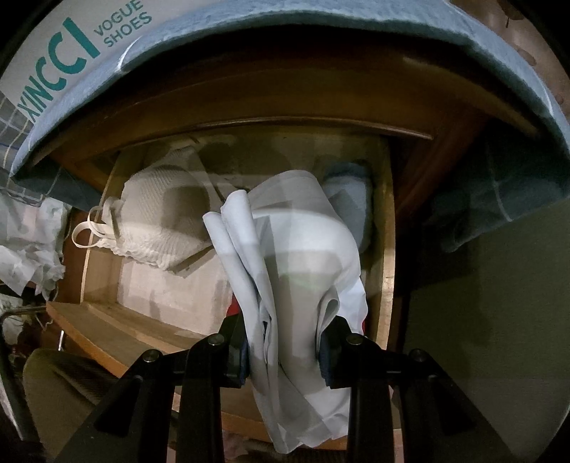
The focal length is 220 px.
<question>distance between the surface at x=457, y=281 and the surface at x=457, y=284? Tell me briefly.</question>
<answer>Roughly 0.003 meters.</answer>
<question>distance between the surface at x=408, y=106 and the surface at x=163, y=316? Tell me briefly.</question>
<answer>Roughly 0.318 meters.</answer>
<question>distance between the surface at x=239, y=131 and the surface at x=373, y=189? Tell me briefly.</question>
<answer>Roughly 0.208 meters.</answer>
